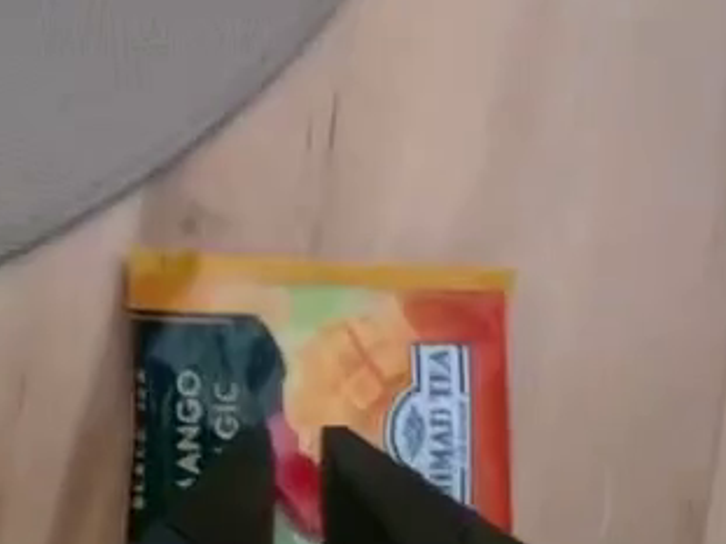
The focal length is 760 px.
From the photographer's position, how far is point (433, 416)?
146 mm

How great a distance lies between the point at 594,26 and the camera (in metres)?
0.185

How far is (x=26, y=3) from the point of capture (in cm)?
12.7

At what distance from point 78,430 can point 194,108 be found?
2.43 inches

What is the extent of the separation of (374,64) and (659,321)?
8.5 cm

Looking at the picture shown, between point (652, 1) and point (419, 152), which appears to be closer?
point (419, 152)

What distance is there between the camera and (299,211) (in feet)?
0.475

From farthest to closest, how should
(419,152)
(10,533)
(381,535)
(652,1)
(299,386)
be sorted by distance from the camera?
(652,1) > (419,152) > (299,386) > (10,533) > (381,535)

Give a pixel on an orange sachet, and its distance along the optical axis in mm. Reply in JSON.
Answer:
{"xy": [353, 356], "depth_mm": 141}

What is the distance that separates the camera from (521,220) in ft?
0.550

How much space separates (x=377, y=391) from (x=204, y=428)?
0.034 m

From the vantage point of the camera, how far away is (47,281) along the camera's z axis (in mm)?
121

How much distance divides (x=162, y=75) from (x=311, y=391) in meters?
0.063

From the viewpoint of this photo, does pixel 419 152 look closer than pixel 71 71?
No

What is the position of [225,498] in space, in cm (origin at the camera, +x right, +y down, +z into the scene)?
(-1.5, 2.4, 7.7)

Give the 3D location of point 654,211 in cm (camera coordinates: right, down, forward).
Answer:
(6.4, -1.3, 18.5)

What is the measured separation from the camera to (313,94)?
150mm

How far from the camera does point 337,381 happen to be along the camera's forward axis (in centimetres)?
13.8
